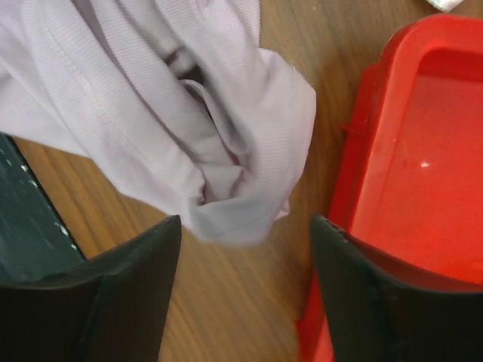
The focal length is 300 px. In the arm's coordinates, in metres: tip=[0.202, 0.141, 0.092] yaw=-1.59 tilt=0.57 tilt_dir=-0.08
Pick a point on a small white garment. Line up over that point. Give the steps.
Small white garment: pixel (98, 86)
Where the gripper would land: (242, 193)
Error right in the picture: about -0.077 m
Error up in the picture: about 0.065 m
Picture right, in the arm's axes = (cos(yaw), sin(yaw)) = (cos(-1.59), sin(-1.59)) = (-0.019, -1.000)
Picture up, in the arm's axes = (-sin(yaw), cos(yaw)) = (1.000, -0.019)
Move = error right * picture right + error up * picture up = -0.077 * (-0.019, -1.000) + 0.065 * (1.000, -0.019) = (0.066, 0.076) m
New position = tip + move = (0.202, 0.141) + (0.066, 0.076) = (0.268, 0.217) m
Distance to move = sqrt(0.066^2 + 0.076^2) = 0.101 m
Lined up before the move (within 0.02 m)? 0.101 >= 0.02, so no
